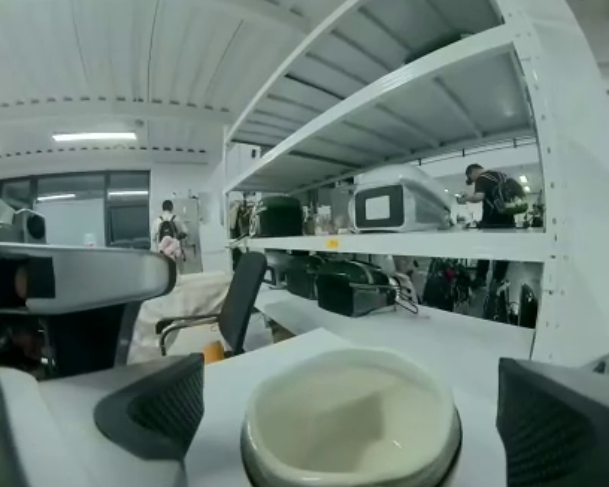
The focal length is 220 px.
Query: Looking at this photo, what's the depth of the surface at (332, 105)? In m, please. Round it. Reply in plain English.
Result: The depth of the surface at (332, 105) is 1.29 m.
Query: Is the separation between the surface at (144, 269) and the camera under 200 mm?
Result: yep
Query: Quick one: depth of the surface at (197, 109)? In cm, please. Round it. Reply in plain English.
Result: The distance between the lens and the surface at (197, 109) is 282 cm.
